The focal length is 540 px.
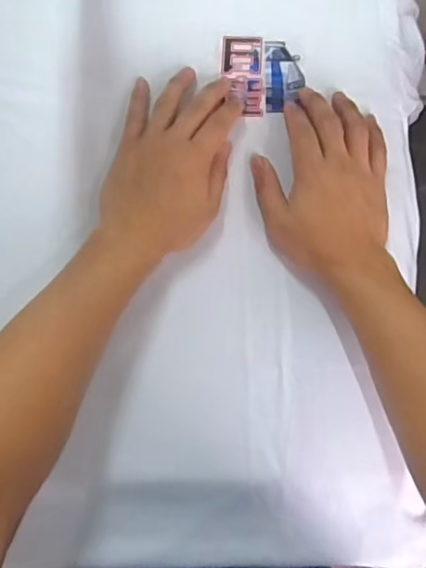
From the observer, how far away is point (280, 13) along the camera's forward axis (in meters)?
0.502

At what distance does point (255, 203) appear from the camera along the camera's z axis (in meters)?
0.482

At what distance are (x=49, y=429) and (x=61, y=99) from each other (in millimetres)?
290

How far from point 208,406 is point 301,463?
9.4 cm

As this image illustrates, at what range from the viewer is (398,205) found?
0.493m

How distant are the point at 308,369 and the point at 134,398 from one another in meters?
0.152

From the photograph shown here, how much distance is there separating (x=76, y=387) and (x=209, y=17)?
354mm

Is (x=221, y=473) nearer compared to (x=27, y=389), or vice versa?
(x=27, y=389)

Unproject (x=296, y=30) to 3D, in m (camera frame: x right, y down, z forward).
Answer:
(0.078, -0.239, 0.500)

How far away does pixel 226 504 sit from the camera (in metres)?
0.474

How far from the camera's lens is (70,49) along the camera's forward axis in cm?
48.9

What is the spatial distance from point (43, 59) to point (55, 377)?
0.297 m

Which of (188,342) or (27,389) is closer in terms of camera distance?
(27,389)

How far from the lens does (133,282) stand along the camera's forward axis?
415 mm

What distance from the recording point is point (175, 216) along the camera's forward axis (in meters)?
0.432

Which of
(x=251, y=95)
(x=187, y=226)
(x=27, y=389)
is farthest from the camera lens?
(x=251, y=95)

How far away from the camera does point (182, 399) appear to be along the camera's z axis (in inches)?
18.57

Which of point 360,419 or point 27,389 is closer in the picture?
point 27,389

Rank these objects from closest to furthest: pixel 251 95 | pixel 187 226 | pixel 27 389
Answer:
pixel 27 389 < pixel 187 226 < pixel 251 95

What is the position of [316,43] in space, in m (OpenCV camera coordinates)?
(0.096, -0.226, 0.499)

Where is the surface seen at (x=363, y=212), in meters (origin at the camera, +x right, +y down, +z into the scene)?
(0.123, -0.059, 0.442)

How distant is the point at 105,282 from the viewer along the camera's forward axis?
1.316ft

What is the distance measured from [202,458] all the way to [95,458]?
9.0cm
